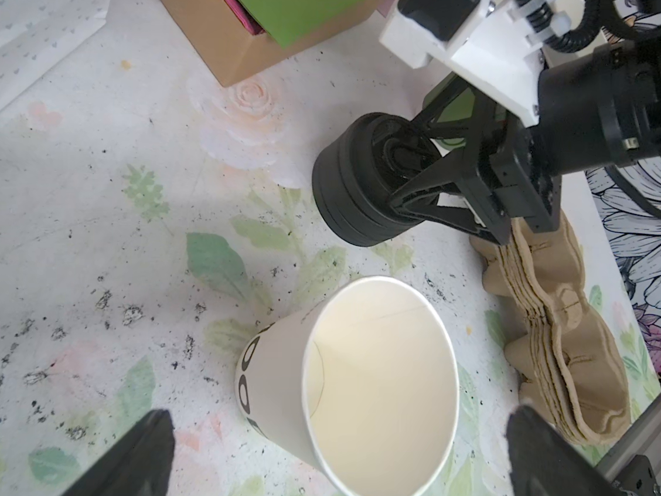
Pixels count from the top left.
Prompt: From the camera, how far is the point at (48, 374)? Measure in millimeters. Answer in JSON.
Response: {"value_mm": 206}

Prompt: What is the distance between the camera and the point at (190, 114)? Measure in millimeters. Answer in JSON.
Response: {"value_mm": 273}

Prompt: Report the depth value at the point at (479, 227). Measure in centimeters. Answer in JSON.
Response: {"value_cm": 24.8}

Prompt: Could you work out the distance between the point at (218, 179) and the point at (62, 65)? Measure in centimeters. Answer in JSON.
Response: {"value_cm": 10.9}

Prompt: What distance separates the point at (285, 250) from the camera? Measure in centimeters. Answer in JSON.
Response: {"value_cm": 29.1}

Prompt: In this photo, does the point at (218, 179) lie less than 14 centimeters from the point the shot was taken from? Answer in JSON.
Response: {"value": false}

